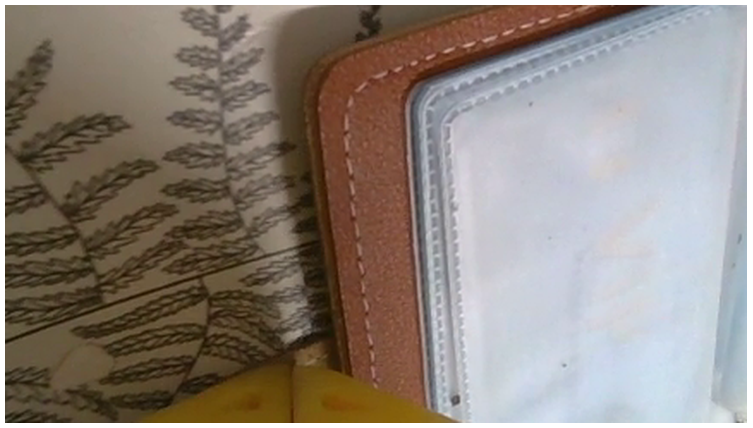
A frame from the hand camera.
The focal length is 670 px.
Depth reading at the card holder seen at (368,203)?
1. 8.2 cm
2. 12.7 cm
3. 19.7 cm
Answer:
1
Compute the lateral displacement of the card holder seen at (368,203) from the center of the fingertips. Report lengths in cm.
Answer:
0.9 cm to the right
